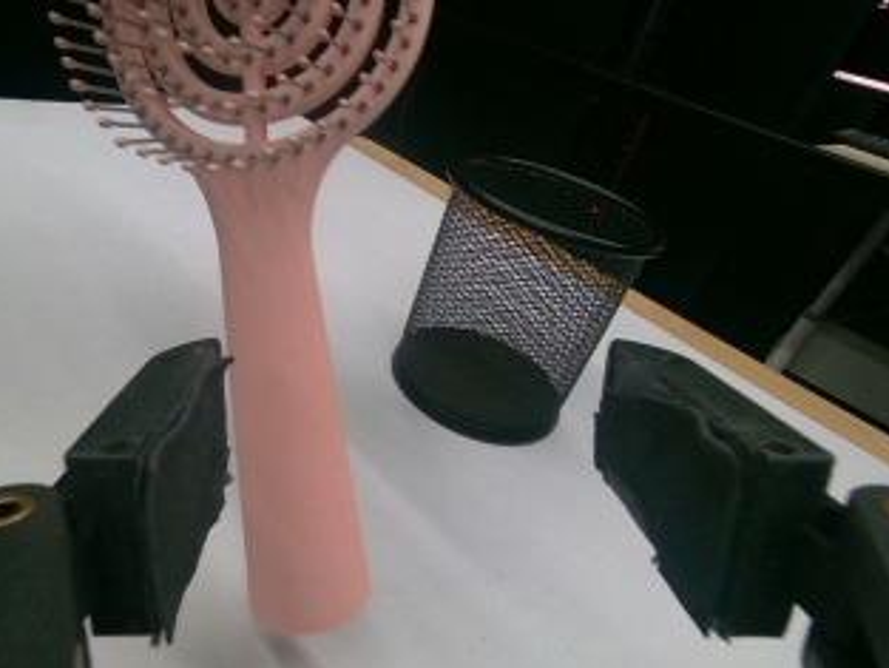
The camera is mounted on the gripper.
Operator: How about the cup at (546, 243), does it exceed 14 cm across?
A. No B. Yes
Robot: A.
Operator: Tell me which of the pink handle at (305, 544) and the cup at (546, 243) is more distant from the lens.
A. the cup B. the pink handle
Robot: A.
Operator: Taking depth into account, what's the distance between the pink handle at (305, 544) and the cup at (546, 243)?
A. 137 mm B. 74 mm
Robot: A.
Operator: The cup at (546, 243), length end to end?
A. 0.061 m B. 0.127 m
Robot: B.
